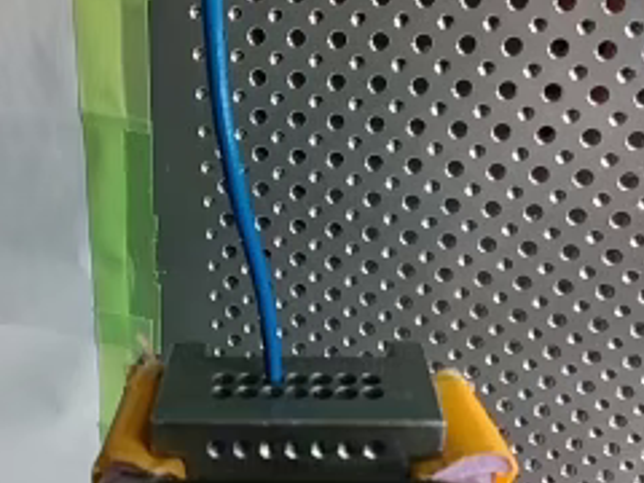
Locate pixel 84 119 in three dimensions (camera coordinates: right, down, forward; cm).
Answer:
(-12.9, -6.6, 43.7)

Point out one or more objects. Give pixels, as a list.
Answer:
- black connector [296, 406]
- blue cable [234, 178]

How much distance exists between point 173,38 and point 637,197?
239 millimetres

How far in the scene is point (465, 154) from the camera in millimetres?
403

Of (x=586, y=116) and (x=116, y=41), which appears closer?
(x=586, y=116)

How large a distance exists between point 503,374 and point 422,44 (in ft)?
0.618

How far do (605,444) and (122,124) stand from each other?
0.322m

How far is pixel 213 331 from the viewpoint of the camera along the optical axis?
0.484 m

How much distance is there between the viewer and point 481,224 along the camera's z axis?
16.43 inches

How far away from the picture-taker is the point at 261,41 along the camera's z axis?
1.322ft

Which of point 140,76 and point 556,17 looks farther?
point 140,76

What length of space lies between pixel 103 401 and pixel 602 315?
1.034 ft

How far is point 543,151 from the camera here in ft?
1.293

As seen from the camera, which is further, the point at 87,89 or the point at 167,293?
the point at 167,293

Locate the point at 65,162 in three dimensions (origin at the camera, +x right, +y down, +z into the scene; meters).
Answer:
(-0.145, -0.045, 0.454)

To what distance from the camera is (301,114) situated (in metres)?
0.415

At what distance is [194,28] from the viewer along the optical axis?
402mm

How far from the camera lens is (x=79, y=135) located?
444 millimetres
